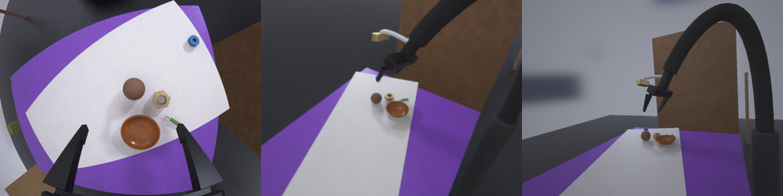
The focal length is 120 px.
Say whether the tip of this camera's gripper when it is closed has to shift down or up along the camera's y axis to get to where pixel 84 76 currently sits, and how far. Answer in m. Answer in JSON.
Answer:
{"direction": "up", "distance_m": 0.083}

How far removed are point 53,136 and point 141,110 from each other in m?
0.318

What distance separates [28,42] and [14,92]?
6.394 feet

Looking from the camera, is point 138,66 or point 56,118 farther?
point 56,118

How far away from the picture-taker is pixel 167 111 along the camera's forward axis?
235 millimetres

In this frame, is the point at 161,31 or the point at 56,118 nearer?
the point at 161,31

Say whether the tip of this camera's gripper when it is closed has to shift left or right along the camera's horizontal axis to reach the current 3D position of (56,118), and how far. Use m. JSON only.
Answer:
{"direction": "left", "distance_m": 0.230}

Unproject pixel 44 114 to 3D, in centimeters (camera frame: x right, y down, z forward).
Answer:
(-28.7, 5.6, 31.1)

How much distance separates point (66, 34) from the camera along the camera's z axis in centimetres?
118.3

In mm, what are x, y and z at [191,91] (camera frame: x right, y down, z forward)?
(127, -14, 218)

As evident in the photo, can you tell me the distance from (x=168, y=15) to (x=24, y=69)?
0.522 meters

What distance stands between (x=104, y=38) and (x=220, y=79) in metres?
0.277

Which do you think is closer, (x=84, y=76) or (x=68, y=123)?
(x=84, y=76)

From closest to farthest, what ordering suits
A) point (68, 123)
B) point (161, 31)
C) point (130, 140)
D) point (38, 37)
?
point (161, 31), point (130, 140), point (68, 123), point (38, 37)

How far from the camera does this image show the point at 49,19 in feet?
3.915

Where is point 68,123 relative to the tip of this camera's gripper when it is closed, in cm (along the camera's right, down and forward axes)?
(-17.8, 4.1, 17.2)

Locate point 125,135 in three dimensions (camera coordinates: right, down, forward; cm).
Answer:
(-1.1, 8.5, 24.9)

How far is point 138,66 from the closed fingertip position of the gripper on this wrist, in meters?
0.147

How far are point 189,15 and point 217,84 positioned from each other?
0.550 feet

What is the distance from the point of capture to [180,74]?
21.7 cm

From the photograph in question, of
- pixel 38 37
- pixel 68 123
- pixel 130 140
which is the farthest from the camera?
pixel 38 37

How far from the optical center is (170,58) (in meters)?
0.215

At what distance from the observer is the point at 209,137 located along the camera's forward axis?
0.227 m

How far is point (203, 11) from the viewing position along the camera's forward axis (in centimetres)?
83.6

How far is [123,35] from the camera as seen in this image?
22.4cm

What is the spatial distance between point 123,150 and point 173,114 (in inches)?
5.94

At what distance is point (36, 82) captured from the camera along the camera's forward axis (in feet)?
0.984
